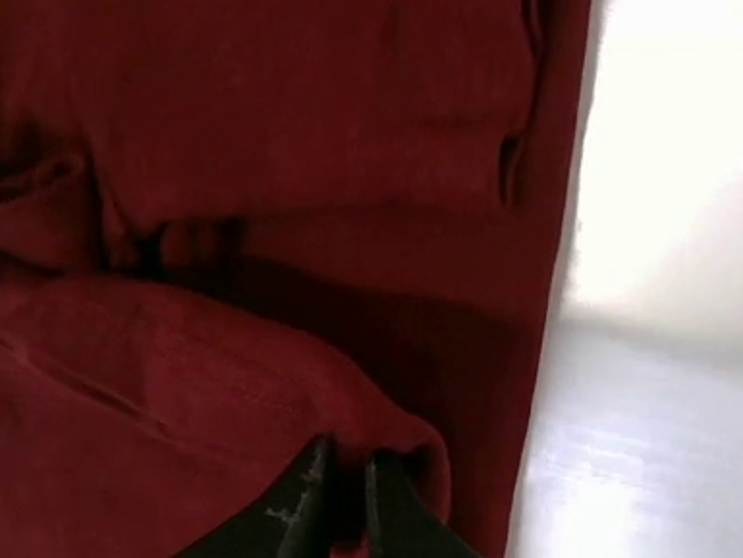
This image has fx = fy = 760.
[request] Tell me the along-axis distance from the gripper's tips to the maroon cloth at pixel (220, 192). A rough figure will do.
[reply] About 6 cm.
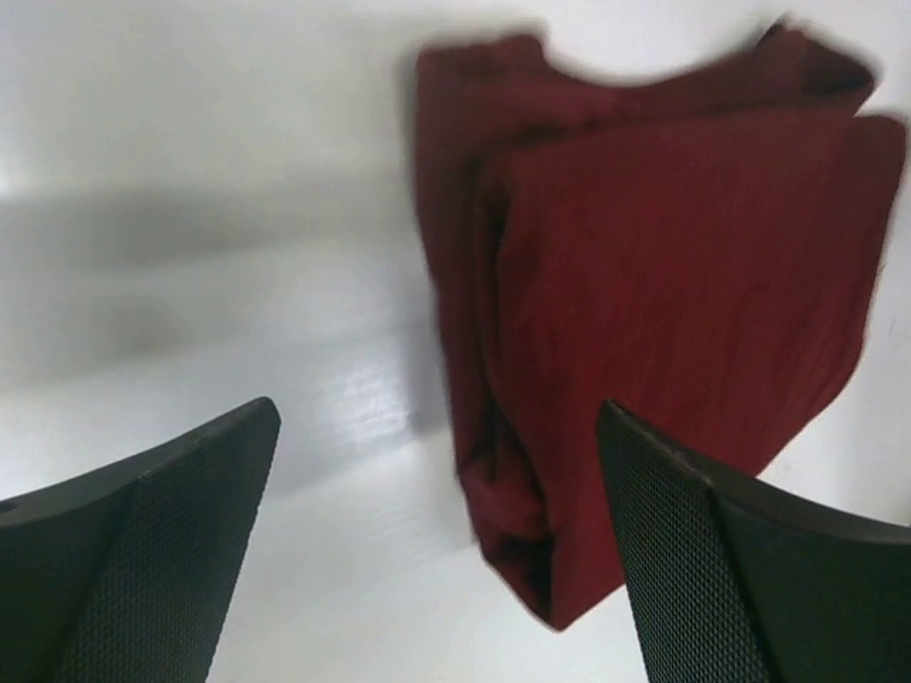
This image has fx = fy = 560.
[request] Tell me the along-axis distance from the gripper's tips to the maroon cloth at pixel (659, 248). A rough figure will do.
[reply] About 8 cm.
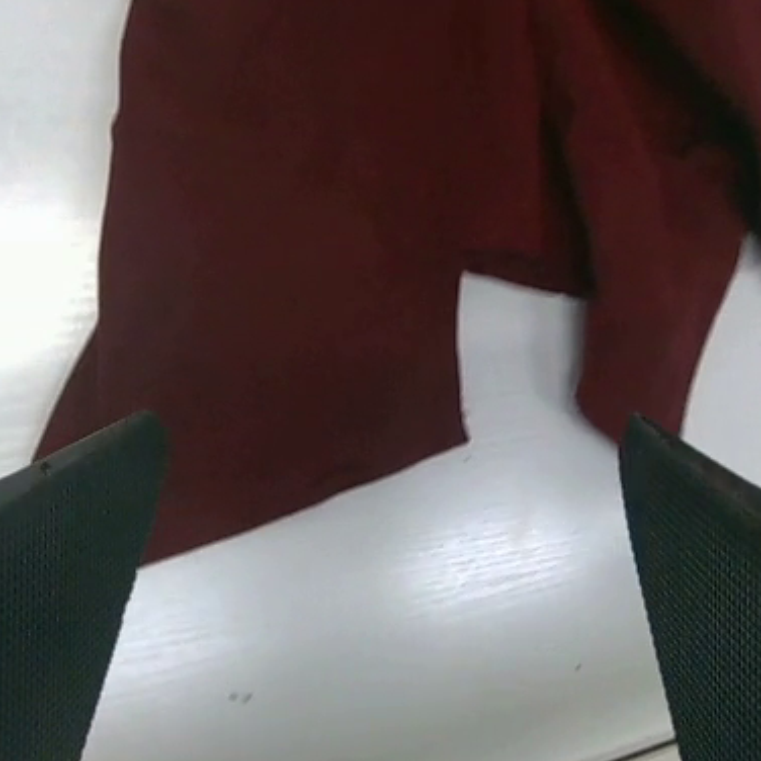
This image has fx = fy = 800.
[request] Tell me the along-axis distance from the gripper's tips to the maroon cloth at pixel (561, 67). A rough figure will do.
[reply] About 23 cm.
